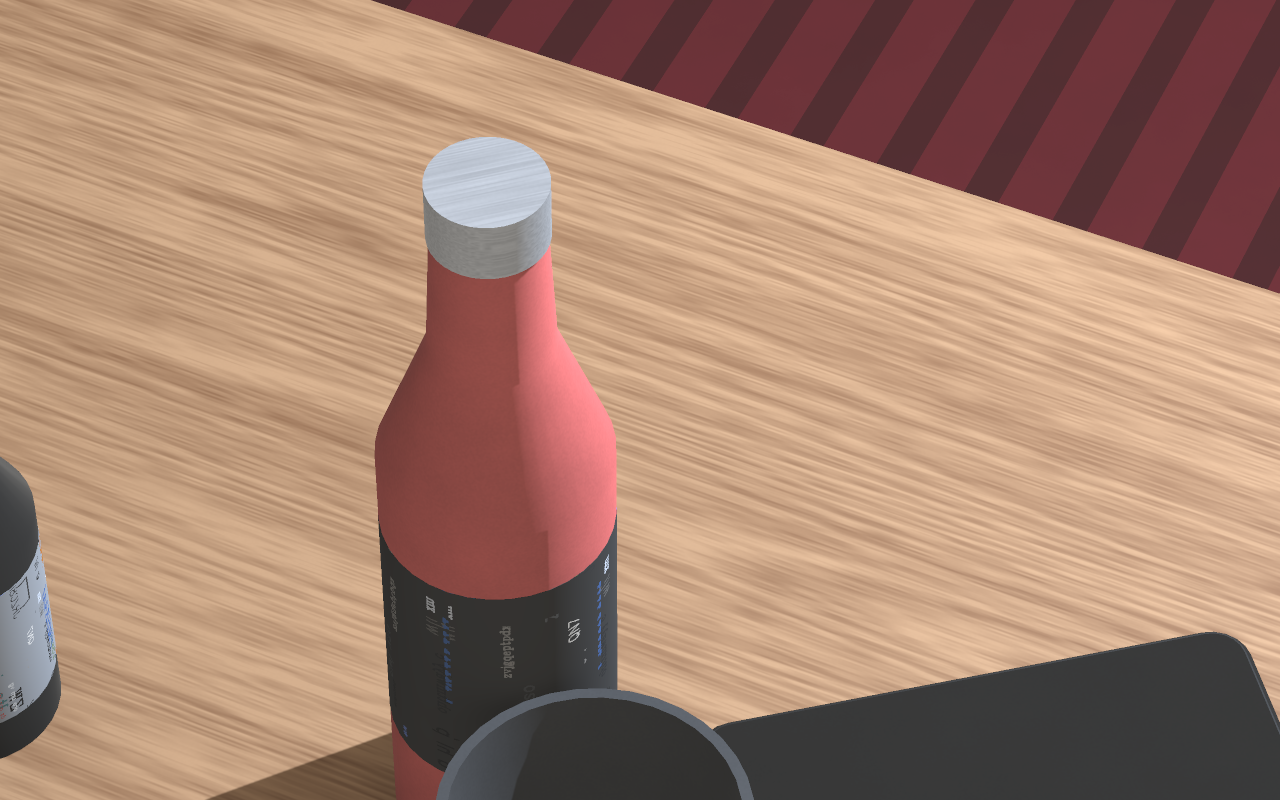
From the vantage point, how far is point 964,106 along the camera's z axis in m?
2.662

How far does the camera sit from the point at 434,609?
1.134 meters

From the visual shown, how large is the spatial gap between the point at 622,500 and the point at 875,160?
135.1cm

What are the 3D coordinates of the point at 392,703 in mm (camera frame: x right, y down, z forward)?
(-65, 79, 1189)

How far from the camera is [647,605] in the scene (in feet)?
4.174

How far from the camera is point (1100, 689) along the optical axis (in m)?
1.242

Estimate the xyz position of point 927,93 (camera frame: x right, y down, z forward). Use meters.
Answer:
(0.169, -0.180, 2.669)

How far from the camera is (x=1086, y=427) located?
4.322 ft

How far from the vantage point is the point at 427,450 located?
1102 millimetres

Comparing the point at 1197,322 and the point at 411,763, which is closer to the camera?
the point at 411,763

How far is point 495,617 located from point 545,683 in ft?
0.104

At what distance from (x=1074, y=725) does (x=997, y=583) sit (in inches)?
2.37

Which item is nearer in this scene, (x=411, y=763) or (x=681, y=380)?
(x=411, y=763)

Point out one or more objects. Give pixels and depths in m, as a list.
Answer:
- bottle (491, 476): 1.099 m

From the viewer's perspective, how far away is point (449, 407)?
1093 millimetres

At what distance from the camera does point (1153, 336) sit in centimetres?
134.1

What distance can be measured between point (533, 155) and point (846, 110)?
1605mm

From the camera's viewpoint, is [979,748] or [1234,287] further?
[1234,287]
